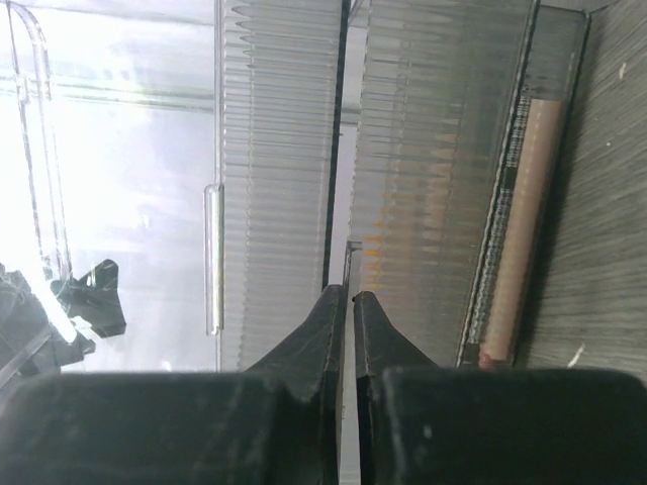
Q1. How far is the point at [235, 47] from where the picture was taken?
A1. The camera is 17.5 cm from the point at [235, 47].

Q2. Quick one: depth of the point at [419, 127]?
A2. 18.4 cm, roughly.

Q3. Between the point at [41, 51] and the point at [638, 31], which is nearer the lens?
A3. The point at [638, 31], it seems.

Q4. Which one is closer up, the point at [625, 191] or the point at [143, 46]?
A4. That's the point at [625, 191].

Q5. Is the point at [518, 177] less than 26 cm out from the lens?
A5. yes

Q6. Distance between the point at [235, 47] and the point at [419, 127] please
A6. I get 8.1 cm.

